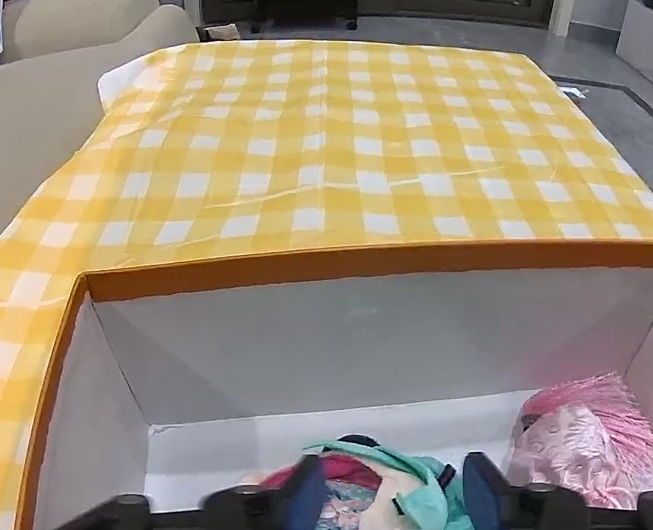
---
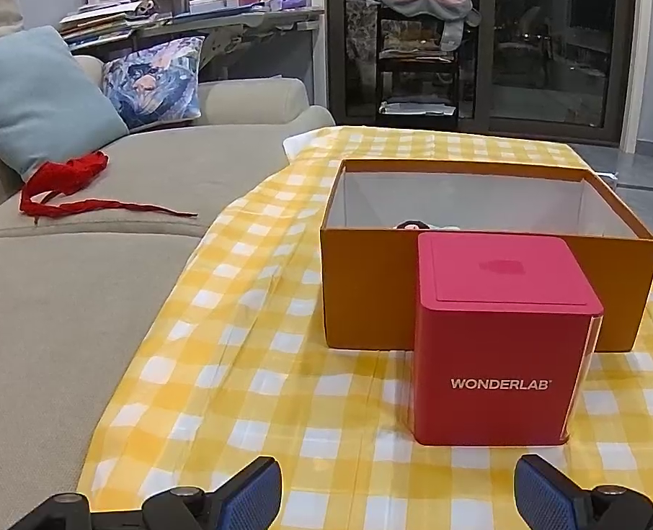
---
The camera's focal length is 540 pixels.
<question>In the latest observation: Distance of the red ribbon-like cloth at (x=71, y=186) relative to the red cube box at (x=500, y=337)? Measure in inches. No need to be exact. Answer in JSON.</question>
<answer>{"estimate_in": 34}</answer>
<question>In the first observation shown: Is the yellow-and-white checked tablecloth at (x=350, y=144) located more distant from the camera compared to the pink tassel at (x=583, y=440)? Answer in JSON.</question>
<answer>{"estimate": true}</answer>
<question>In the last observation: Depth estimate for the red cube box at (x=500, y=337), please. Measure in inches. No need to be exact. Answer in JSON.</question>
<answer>{"estimate_in": 13}</answer>
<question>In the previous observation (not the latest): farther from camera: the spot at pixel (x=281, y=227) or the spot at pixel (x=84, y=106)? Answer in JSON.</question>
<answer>{"estimate": "spot at pixel (x=84, y=106)"}</answer>
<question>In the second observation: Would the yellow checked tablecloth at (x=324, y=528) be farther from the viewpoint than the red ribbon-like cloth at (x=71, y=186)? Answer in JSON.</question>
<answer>{"estimate": false}</answer>
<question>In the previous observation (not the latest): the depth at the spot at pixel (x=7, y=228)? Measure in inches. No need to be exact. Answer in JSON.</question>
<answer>{"estimate_in": 17}</answer>
